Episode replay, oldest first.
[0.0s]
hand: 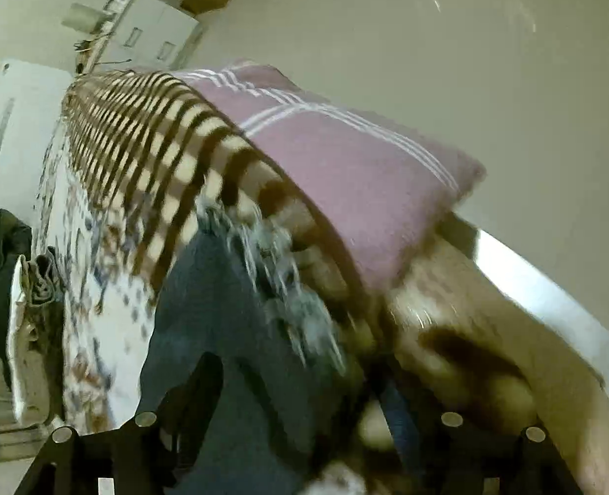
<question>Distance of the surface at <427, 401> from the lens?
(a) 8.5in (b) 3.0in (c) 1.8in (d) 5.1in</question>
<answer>b</answer>
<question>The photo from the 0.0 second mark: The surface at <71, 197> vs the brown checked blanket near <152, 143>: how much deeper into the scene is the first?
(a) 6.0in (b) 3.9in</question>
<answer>a</answer>
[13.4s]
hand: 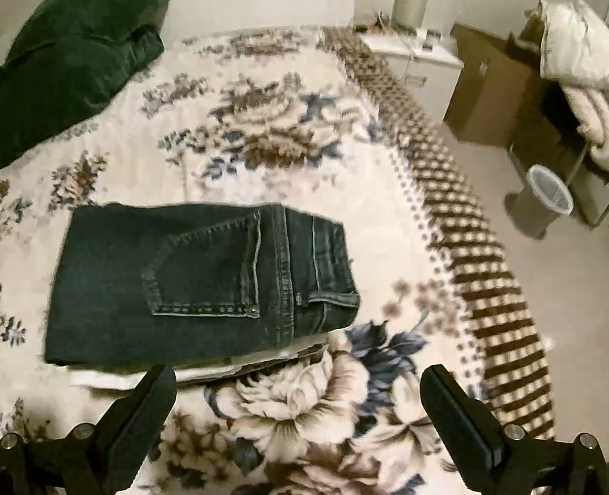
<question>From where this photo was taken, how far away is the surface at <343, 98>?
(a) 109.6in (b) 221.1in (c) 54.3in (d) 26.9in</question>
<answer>d</answer>
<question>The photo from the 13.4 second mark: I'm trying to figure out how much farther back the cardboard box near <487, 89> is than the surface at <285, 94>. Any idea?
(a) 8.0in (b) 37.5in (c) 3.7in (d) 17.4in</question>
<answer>d</answer>
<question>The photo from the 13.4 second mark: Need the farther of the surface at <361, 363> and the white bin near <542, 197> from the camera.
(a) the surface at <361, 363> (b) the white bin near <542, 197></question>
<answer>b</answer>
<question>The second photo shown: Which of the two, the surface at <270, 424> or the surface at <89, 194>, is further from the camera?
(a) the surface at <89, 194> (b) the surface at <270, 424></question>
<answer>a</answer>
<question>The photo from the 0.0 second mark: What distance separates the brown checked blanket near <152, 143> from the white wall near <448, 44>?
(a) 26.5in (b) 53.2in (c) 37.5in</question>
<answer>a</answer>
